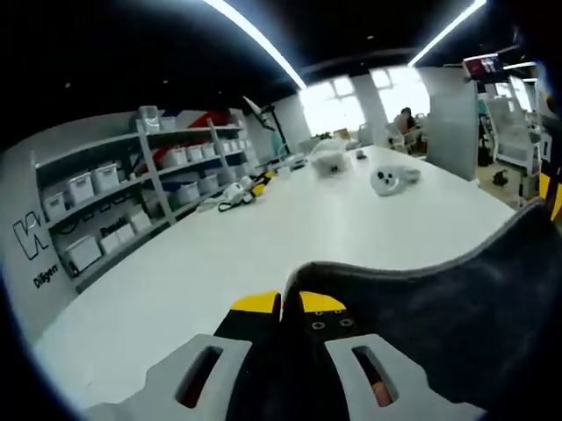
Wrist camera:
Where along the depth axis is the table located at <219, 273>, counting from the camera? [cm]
28.0 cm
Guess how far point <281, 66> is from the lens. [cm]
279.7 cm
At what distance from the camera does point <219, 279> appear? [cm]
26.1 cm
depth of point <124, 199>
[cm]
181.0 cm
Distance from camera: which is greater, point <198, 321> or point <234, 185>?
point <234, 185>
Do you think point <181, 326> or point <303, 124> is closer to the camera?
point <181, 326>
